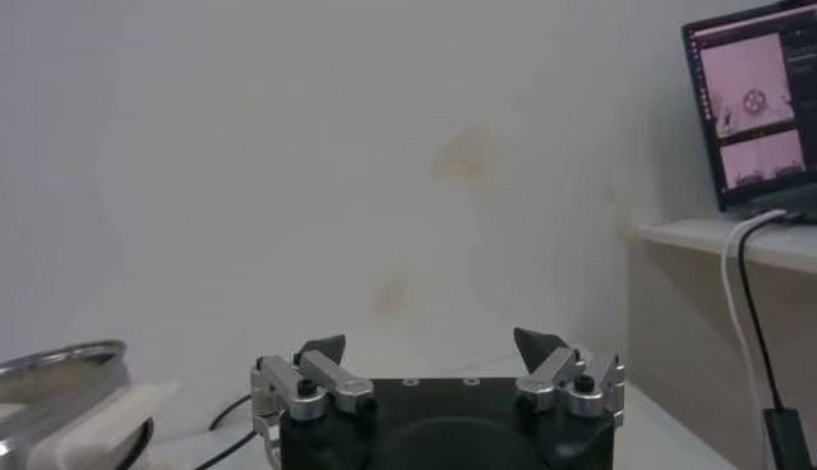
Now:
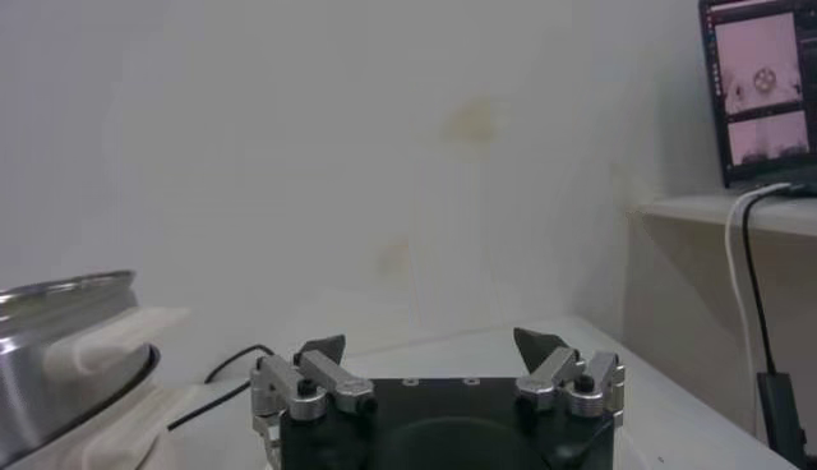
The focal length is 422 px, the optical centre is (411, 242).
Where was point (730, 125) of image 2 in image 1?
[723, 149]
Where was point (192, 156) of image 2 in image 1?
[186, 206]
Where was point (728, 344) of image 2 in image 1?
[737, 365]
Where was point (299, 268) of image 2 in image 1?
[297, 311]
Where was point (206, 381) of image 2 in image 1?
[210, 428]
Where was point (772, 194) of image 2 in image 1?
[769, 222]
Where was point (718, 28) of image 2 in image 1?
[703, 53]
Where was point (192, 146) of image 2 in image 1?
[186, 196]
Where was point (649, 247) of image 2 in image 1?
[649, 271]
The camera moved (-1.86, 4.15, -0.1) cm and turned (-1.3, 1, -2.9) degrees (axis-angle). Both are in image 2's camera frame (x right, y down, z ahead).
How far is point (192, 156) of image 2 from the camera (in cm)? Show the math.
Match in image 1: (186, 206)
Lens distortion: small
With the camera's turn undone = (186, 206) rotated by (1.3, -1, 2.9) degrees = (178, 184)
Disparity in y = 184 - 156 = 28 px
Pixels from centre = 184 - 242 = -58 px
Depth = (focal length * move down - pixels from centre * move ahead) / disparity = (422 * 4.15 - (-58) * (-0.1)) / 28 = (1751.3 - 5.8) / 28 = 1745.5 / 28 = 62.3 cm
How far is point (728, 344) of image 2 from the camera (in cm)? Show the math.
Match in image 1: (737, 365)
Lens distortion: small
With the camera's turn undone = (737, 365) rotated by (1.3, -1, 2.9) degrees = (717, 369)
Disparity in y = 369 - 344 = 25 px
Pixels from centre = 369 - 242 = 127 px
Depth = (focal length * move down - pixels from centre * move ahead) / disparity = (422 * 4.15 - 127 * (-0.1)) / 25 = (1751.3 - (-12.7)) / 25 = 1764 / 25 = 70.6 cm
